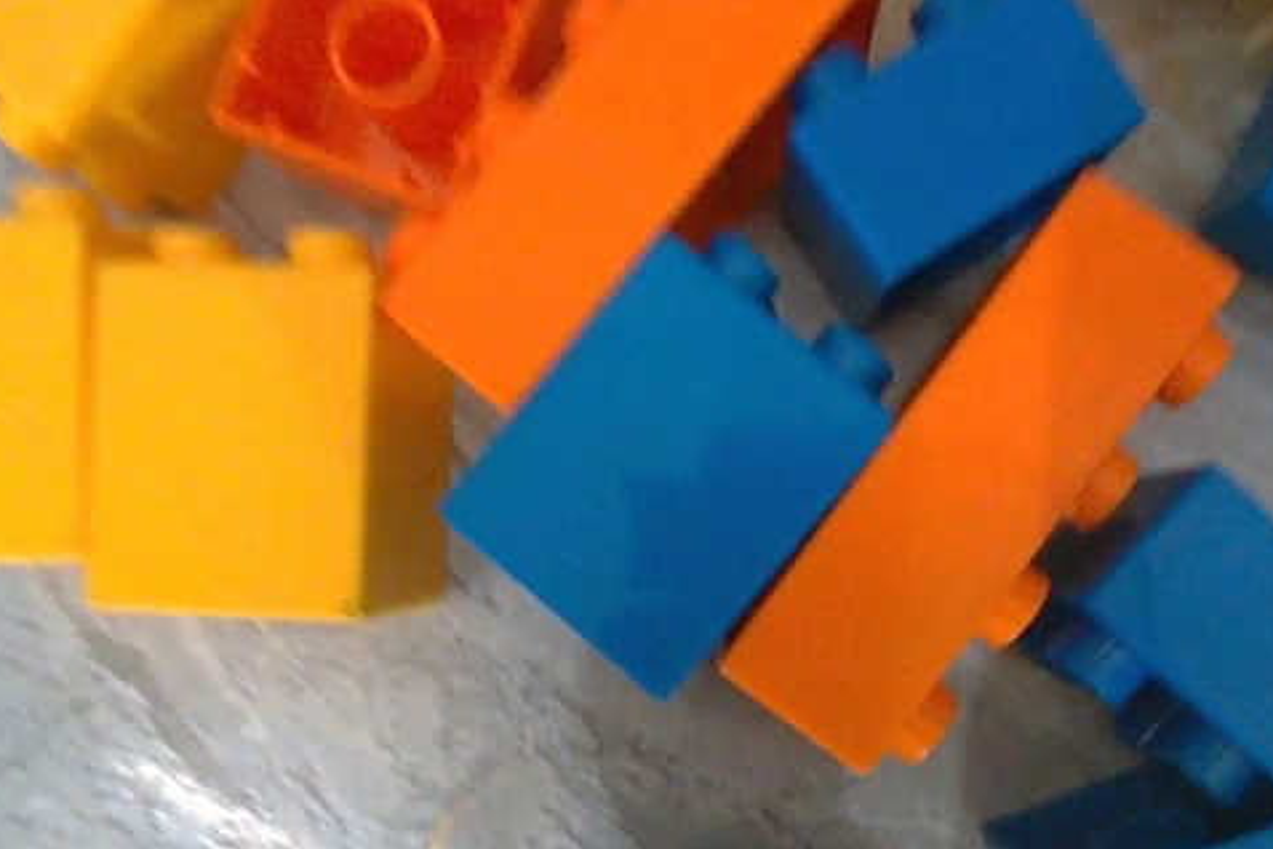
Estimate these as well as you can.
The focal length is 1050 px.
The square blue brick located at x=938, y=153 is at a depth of 10.6cm.
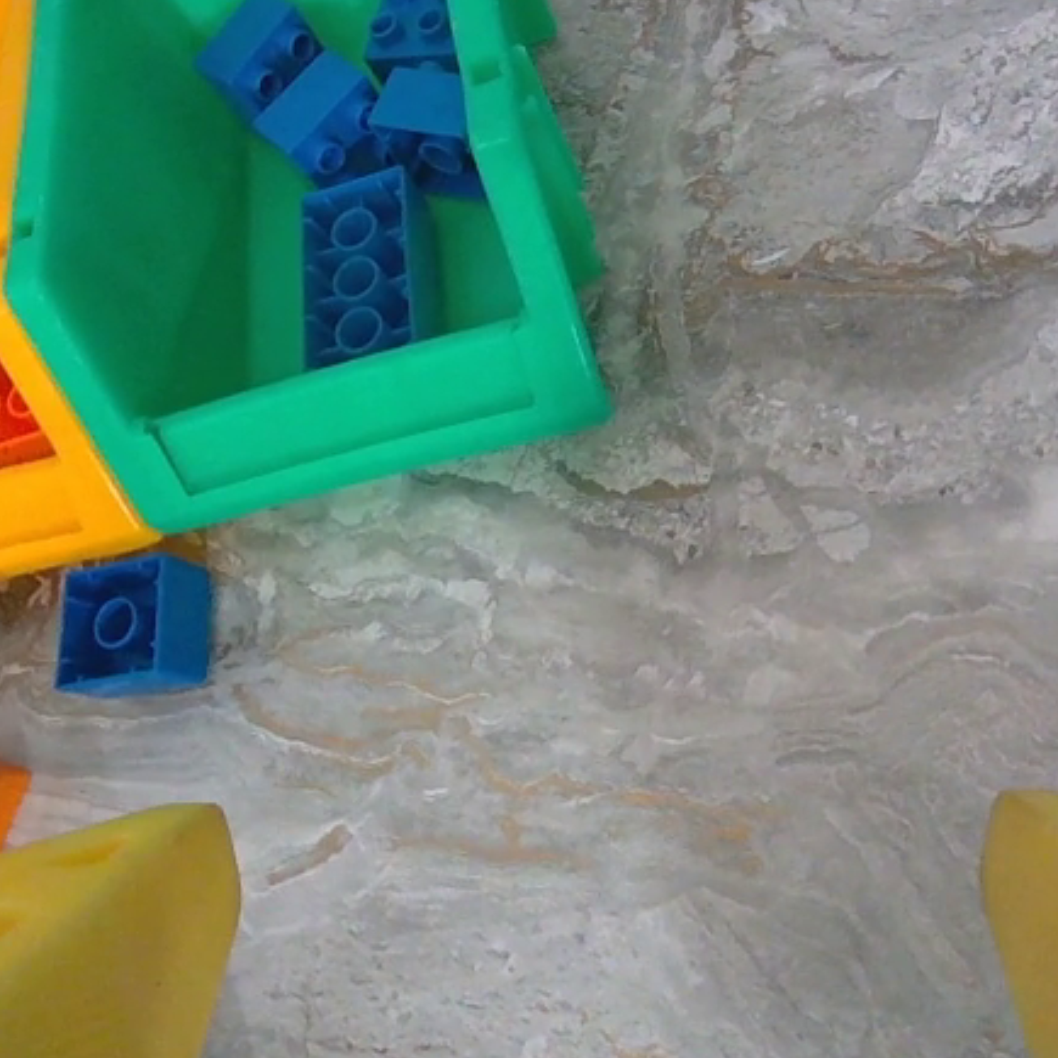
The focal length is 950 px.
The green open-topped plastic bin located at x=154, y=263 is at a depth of 24.6cm.
